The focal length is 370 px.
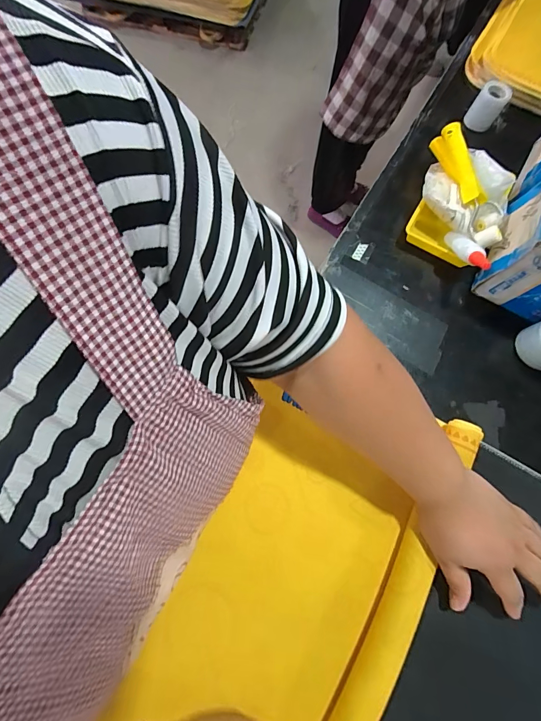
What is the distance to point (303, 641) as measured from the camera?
41.6 cm

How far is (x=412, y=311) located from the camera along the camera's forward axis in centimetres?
55.6

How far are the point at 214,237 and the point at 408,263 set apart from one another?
0.462 meters

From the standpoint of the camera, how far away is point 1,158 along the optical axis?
0.117 metres

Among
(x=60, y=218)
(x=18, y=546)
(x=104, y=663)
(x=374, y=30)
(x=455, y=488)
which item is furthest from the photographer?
(x=374, y=30)

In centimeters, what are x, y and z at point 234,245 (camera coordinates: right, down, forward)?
(-2.1, -6.9, 21.0)

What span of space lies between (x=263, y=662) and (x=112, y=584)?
0.284 meters

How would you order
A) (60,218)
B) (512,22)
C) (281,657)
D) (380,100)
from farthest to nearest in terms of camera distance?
(380,100)
(512,22)
(281,657)
(60,218)

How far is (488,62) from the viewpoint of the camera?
0.625 meters

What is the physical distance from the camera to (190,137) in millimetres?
177

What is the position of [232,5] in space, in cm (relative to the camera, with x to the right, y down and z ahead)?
(-17.2, -163.7, 152.6)

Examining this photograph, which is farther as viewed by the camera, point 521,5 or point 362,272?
point 521,5

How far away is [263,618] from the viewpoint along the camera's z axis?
0.427 m

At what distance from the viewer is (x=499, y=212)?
525mm

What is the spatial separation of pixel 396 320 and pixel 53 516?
48.7 centimetres

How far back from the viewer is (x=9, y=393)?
0.144m

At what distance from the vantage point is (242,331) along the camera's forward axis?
0.240 meters

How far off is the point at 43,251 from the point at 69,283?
14mm

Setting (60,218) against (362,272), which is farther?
(362,272)

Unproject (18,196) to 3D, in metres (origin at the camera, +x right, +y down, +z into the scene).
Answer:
(-0.088, -0.058, 0.123)

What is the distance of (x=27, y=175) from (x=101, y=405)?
97 millimetres

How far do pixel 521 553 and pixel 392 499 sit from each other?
0.405 ft

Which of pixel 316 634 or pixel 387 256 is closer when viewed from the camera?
pixel 316 634
